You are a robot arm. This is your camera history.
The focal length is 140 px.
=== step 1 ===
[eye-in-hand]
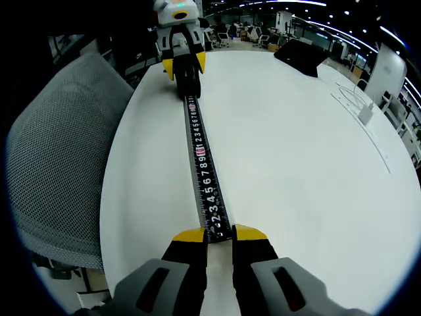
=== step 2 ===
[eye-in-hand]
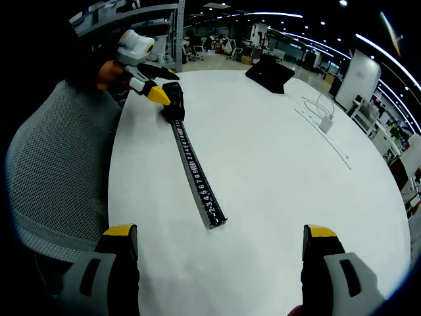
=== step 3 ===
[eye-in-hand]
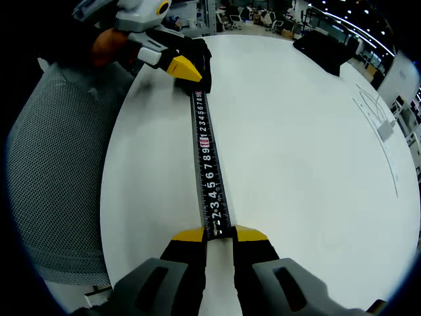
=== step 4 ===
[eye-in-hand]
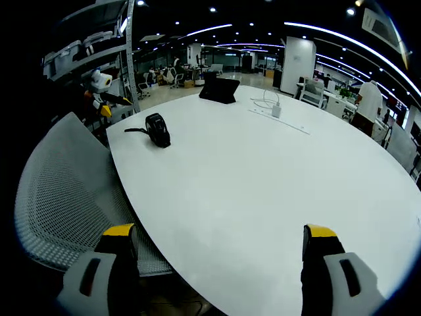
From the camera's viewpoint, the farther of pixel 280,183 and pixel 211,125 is pixel 211,125.
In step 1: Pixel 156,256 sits 11 centimeters from the camera.
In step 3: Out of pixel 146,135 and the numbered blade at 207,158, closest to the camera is the numbered blade at 207,158.
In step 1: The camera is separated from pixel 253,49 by 318 centimeters.
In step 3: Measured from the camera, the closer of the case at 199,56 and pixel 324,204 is pixel 324,204.
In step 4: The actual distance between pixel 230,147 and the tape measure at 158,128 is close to 21 centimeters.
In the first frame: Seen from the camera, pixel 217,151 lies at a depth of 18 centimeters.
